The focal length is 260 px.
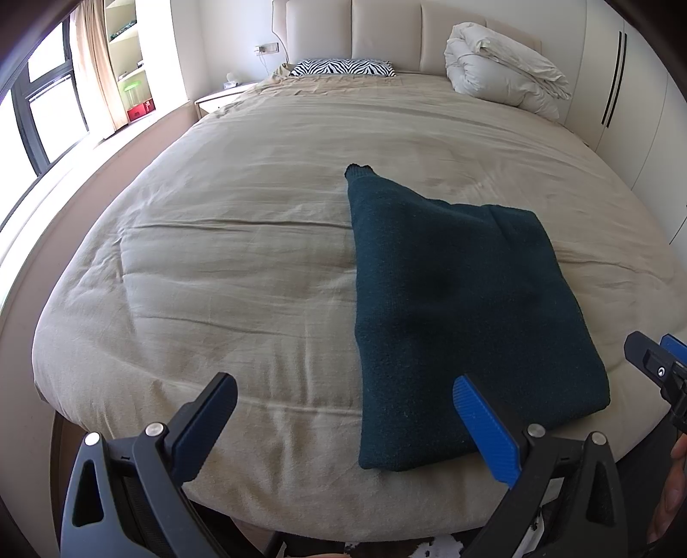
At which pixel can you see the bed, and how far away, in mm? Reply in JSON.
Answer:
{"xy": [215, 258], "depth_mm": 264}

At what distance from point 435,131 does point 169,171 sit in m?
0.61

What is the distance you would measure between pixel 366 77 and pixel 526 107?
2.942 feet

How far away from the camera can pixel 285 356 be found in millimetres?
203

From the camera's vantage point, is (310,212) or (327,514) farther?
(310,212)

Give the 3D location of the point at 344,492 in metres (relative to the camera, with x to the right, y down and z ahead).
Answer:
(0.001, 0.136, 0.145)

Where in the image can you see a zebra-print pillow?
(344,68)

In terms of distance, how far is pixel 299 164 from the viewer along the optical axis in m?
0.38

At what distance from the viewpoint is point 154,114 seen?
1196 mm

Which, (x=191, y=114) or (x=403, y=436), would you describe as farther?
(x=191, y=114)

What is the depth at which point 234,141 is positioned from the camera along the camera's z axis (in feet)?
1.56

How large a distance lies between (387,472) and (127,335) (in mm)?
283

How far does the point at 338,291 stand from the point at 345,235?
7.7 cm

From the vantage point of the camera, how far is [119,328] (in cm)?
21.5

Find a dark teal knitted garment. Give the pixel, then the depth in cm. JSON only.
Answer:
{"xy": [451, 309], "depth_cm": 18.7}

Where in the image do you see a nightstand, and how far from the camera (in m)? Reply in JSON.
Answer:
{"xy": [219, 97], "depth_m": 1.308}

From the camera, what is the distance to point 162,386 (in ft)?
0.60

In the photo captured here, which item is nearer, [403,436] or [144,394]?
[403,436]

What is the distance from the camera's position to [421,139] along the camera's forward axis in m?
0.47

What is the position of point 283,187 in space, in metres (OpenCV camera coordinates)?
(-0.085, -0.152, 0.342)

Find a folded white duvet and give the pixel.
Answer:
[503, 69]

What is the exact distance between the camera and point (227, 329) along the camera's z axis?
21.4 cm
